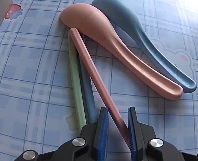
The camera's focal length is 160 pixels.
The distance between the lens and the pink chopstick at pixel (96,73) is 13.1 cm.
The z-distance from the camera to the blue spoon at pixel (144,41) is 15.1 cm.
The depth of the green chopstick at pixel (75,84) is 13.5 cm.
Between the spot at (60,19) and the blue chopstick at pixel (88,95), the greater distance from the camera belongs to the spot at (60,19).
The pink chopstick at pixel (96,73) and the pink spoon at pixel (118,49) sit about 3.3 cm from each other.
Of the blue checked cloth at pixel (38,78) and the spot at (101,138), the one in front from the camera's view is the spot at (101,138).
